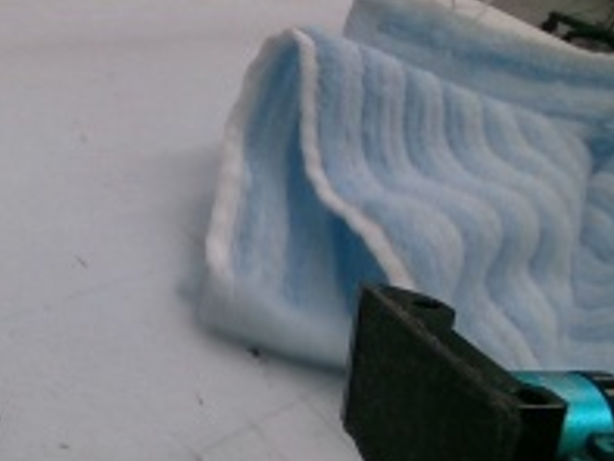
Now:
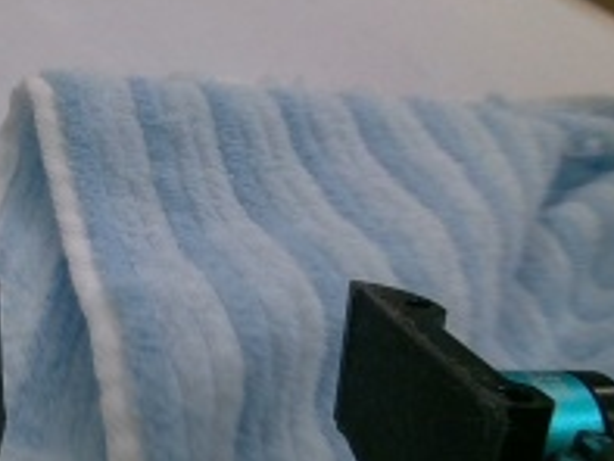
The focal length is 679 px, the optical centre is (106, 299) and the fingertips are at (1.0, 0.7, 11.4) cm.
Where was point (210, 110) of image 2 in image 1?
[405, 87]
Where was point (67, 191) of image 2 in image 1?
[312, 129]
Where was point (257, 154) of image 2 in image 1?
[423, 129]
